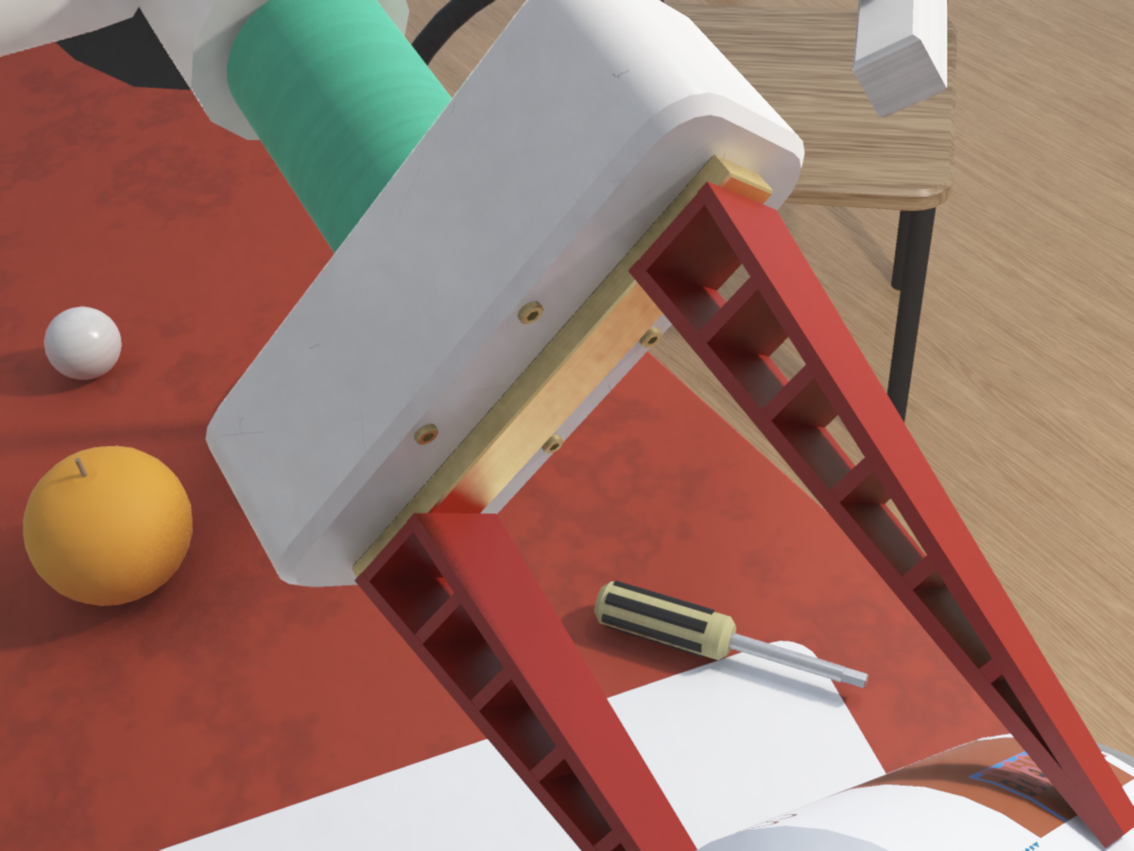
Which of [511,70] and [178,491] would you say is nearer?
[511,70]

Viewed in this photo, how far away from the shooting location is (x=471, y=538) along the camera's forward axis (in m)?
0.28

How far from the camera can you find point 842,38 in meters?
1.76

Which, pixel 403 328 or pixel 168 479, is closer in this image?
pixel 403 328

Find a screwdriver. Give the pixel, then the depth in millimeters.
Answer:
[698, 630], 568 millimeters

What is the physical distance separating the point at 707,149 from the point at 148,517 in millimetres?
417

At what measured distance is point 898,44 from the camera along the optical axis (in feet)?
1.48

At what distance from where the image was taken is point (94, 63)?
0.35 m

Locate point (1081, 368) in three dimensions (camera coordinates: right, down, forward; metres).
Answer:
(0.751, -0.083, 1.947)

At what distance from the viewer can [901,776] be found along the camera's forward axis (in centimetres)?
21.3

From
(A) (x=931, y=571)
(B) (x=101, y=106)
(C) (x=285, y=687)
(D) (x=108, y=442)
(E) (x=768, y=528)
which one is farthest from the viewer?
(B) (x=101, y=106)

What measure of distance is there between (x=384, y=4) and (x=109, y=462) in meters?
0.34

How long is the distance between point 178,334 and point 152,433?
0.08 m

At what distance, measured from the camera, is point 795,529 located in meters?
0.63

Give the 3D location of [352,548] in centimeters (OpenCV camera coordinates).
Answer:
(-4.6, 2.6, 28.6)

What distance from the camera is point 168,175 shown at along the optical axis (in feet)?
2.88

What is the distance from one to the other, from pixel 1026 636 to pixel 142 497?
457mm

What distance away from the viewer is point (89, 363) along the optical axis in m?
0.72
